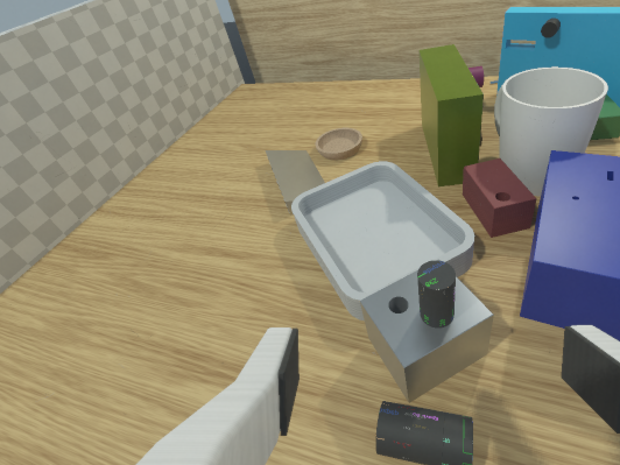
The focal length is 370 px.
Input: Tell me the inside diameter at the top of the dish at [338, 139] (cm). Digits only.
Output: 6
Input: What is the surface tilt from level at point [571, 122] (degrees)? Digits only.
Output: 88
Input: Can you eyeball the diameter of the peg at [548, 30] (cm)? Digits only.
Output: 2
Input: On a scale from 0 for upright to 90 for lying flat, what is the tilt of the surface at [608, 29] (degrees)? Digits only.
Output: 0
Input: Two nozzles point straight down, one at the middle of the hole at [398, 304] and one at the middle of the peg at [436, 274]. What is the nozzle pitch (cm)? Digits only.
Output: 3
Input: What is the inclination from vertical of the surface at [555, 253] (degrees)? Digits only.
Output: 90
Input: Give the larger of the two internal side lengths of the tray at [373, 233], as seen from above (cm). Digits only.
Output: 16
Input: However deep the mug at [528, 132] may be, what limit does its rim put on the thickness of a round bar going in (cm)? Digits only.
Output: 9
